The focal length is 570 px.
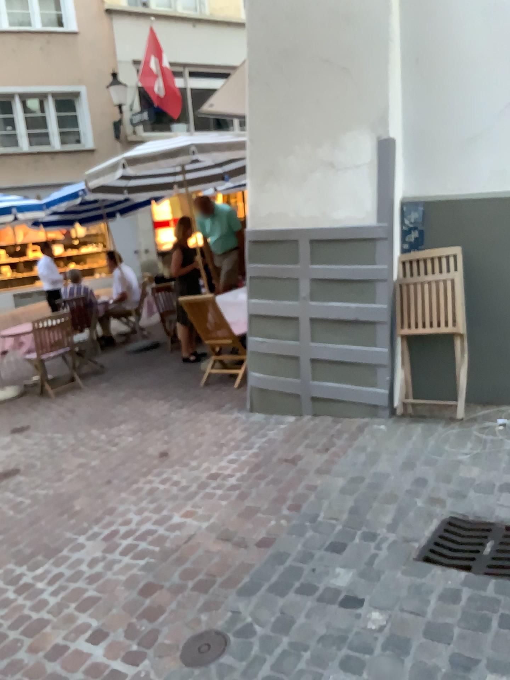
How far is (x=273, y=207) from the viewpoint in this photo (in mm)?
4004

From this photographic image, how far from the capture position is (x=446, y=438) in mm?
3289

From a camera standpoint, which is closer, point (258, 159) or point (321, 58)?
point (321, 58)

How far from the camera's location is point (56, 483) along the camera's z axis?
3.81 metres

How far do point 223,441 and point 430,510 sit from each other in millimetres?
1683

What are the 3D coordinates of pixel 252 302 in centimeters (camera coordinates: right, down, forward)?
(-1, -22, 426)

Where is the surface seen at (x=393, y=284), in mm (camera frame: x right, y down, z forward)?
(883, -306, 3629)

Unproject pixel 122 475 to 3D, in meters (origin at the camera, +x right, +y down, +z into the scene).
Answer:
(-0.85, 0.93, 3.71)

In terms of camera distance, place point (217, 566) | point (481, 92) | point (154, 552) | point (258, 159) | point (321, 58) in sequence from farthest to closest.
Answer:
point (258, 159), point (321, 58), point (481, 92), point (154, 552), point (217, 566)

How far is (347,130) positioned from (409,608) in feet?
9.01

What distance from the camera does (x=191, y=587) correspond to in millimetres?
2385

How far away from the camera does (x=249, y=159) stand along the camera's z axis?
4059mm

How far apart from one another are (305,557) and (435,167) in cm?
241

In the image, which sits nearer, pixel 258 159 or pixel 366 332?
pixel 366 332

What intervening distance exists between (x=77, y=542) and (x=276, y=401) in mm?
1806

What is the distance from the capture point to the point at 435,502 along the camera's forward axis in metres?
2.65

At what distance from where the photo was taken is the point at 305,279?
394 centimetres

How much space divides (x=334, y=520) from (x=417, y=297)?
1582 millimetres

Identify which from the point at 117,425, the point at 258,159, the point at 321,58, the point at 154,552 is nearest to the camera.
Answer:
the point at 154,552

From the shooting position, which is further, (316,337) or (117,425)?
(117,425)

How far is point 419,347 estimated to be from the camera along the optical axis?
3836 millimetres

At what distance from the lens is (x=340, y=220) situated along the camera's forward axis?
3.74 meters

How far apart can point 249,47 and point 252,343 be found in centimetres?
205
